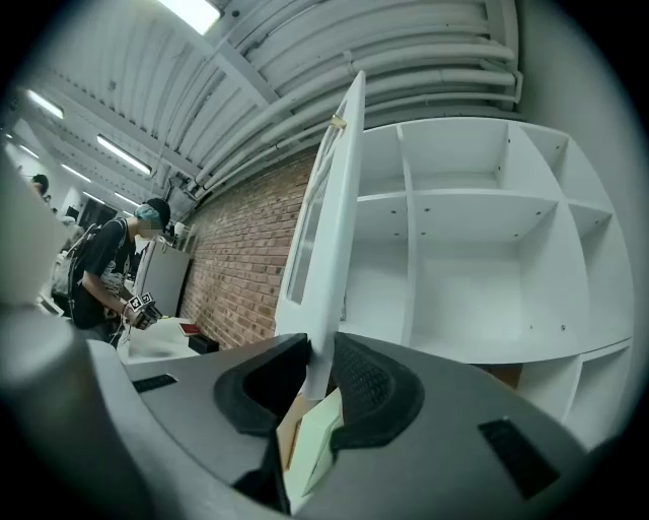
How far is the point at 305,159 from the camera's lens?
111.8 centimetres

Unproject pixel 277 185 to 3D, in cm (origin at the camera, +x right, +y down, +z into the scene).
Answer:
(-38.2, -59.5, 118.1)

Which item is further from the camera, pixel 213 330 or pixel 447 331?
pixel 213 330

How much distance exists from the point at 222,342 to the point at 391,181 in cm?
142.4

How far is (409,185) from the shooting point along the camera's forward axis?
0.989 ft

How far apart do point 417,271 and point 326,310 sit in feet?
1.520

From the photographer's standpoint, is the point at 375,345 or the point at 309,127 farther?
the point at 309,127

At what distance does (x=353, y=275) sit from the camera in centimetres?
55.2

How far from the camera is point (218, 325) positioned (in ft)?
3.241

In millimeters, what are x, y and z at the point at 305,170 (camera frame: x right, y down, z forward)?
(-132, -653, 1062)

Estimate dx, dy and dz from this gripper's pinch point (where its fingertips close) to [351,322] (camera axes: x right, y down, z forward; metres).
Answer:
(0.103, 0.172, 0.393)

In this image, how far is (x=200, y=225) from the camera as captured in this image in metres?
2.041

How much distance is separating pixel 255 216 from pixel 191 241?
1.874m

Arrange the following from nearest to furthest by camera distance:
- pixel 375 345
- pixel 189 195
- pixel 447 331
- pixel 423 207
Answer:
pixel 375 345, pixel 423 207, pixel 447 331, pixel 189 195

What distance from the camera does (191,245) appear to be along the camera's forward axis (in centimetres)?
201.4

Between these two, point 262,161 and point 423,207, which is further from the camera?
point 262,161

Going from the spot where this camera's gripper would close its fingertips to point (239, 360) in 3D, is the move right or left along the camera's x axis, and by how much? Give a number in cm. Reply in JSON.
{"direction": "left", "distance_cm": 3.3}

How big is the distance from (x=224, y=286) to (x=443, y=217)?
4.516 ft

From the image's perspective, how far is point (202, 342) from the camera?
2.683 feet

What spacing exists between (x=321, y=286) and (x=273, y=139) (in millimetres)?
1499

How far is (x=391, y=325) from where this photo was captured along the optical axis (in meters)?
0.440

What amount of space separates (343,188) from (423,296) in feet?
1.505

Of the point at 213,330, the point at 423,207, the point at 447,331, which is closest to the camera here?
the point at 423,207

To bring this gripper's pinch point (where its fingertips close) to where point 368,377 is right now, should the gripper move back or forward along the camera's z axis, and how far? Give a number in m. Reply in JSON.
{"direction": "back", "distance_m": 0.039}

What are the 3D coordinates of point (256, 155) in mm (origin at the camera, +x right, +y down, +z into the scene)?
(-692, -1040, 1341)

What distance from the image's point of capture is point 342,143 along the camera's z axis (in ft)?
0.488

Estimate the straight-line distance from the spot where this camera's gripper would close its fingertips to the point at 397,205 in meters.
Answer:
0.348
